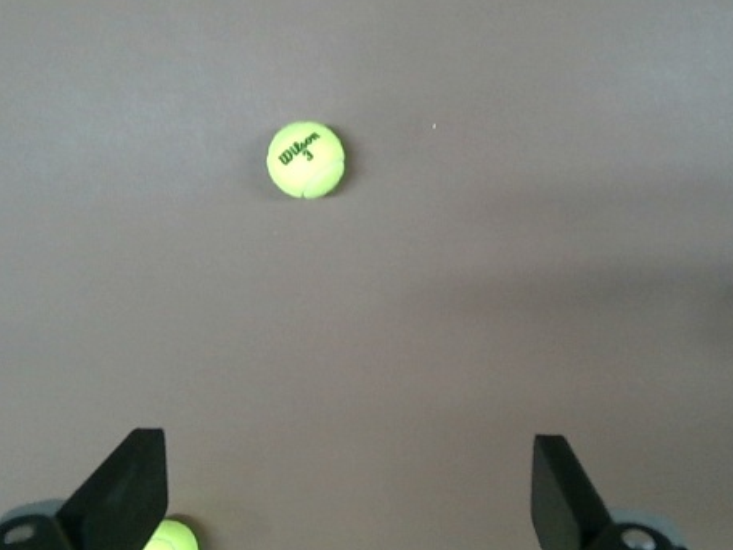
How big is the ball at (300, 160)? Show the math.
Actual span ≈ 6.5 cm
Endpoints: (267, 160), (343, 160)
Apparent span = 343 − 267 = 76 px
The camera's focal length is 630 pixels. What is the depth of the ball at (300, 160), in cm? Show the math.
Distance from the camera = focal length × actual span ÷ apparent span = 630 × 6.5 ÷ 76 = 53.9 cm
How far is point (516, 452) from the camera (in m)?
0.632
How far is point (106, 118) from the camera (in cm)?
58.5
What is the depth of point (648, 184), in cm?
59.7
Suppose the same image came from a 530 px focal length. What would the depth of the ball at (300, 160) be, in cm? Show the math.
Distance from the camera = focal length × actual span ÷ apparent span = 530 × 6.5 ÷ 76 = 45.3 cm
